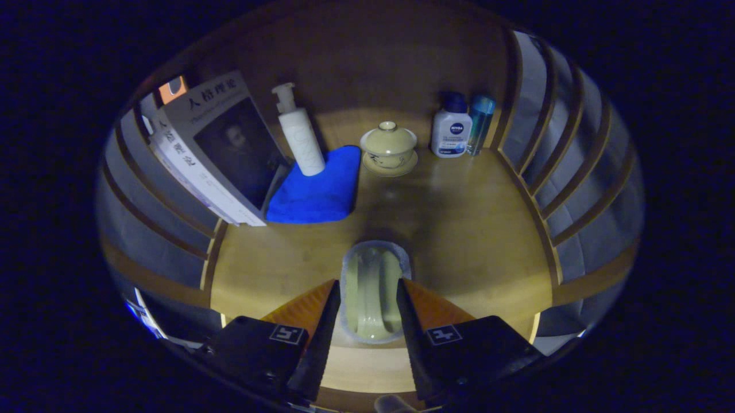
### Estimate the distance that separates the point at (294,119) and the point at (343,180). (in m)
about 0.131 metres

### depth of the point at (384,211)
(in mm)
about 248 millimetres

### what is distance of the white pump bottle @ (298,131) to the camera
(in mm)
about 233 millimetres

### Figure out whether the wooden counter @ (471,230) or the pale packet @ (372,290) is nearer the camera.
the pale packet

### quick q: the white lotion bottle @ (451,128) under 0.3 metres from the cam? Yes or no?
yes

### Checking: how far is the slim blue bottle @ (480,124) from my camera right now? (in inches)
about 9.1 inches

